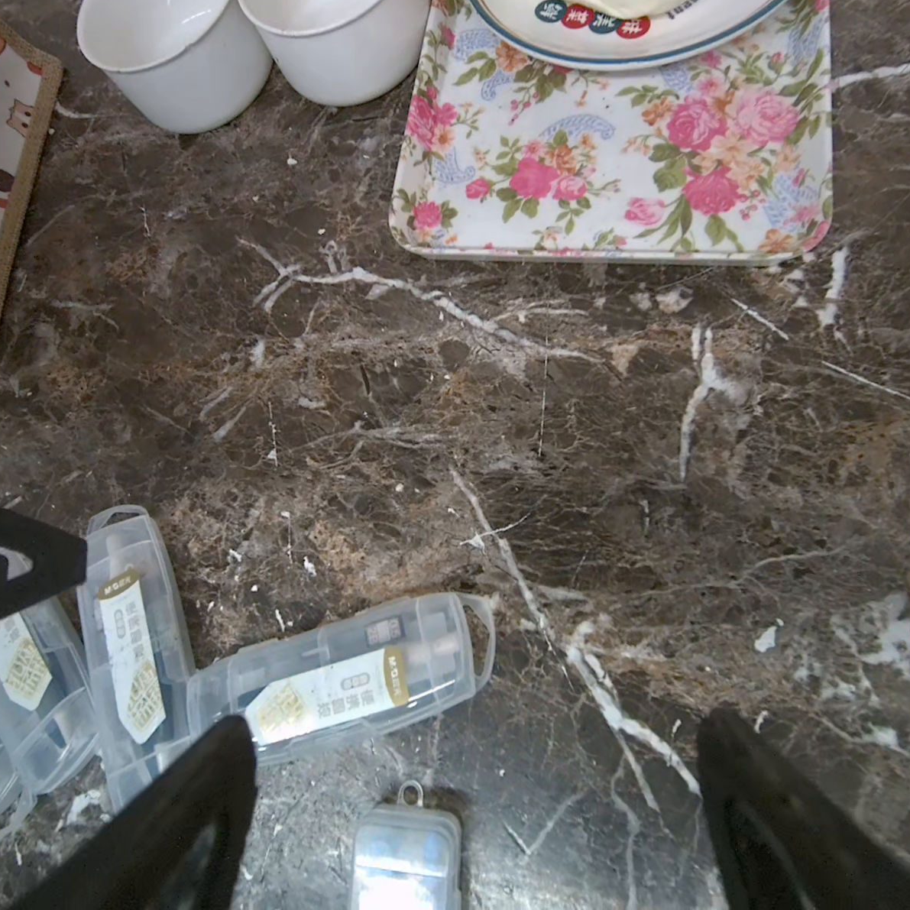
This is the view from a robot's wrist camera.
- the plate located at 562,33 range from camera (cm): 29.0
- end effector lateral offset to the plate located at 562,33 (cm; use signs: + is left): -4.6
